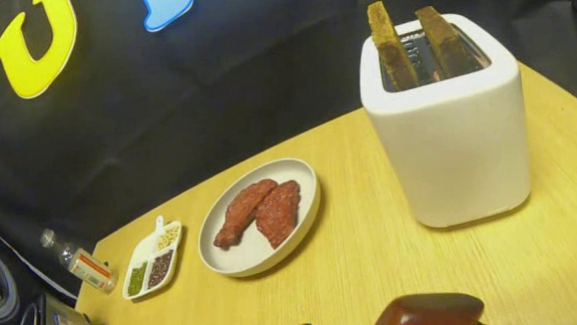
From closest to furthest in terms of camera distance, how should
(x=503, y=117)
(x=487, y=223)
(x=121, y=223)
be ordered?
1. (x=503, y=117)
2. (x=487, y=223)
3. (x=121, y=223)

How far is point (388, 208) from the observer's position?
1.117 ft

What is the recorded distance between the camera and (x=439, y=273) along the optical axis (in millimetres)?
243

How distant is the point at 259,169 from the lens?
0.524 m

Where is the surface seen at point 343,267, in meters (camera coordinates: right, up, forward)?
(0.052, -0.121, 0.312)

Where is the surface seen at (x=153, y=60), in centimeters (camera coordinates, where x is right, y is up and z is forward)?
(-30.4, 24.5, 61.5)

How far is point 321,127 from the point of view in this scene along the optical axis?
0.594m

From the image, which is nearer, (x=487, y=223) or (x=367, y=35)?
(x=487, y=223)

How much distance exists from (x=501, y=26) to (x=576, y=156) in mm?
513

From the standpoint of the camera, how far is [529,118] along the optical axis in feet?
1.050

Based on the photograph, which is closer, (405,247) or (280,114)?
(405,247)

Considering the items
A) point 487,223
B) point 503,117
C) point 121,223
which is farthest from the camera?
point 121,223

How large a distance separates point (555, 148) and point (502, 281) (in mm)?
189

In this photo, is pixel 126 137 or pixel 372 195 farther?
pixel 126 137

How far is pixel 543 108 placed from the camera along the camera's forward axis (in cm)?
31.7

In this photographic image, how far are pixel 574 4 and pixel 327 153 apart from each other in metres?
0.685

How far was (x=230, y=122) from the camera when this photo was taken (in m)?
0.706

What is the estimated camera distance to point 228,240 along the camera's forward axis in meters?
0.441

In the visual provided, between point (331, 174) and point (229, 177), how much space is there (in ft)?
0.854

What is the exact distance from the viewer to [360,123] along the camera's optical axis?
0.525 meters

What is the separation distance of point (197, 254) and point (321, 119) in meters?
0.405

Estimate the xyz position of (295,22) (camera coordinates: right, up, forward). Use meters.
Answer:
(-0.007, 0.312, 0.588)

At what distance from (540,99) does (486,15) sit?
1.216 feet
